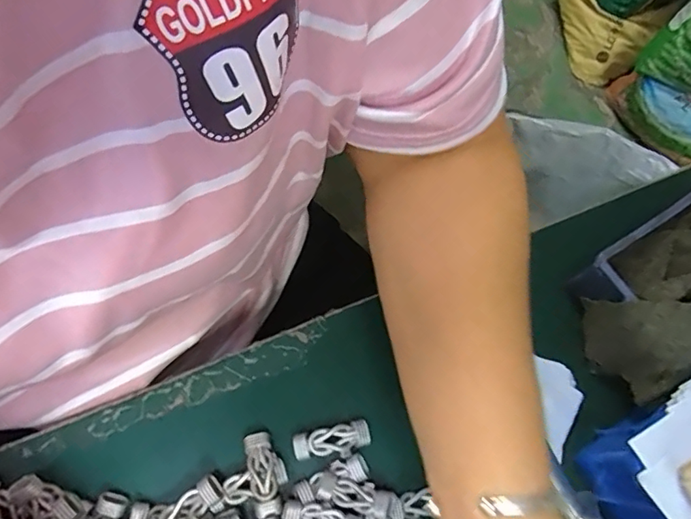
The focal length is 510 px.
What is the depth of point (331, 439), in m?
0.304
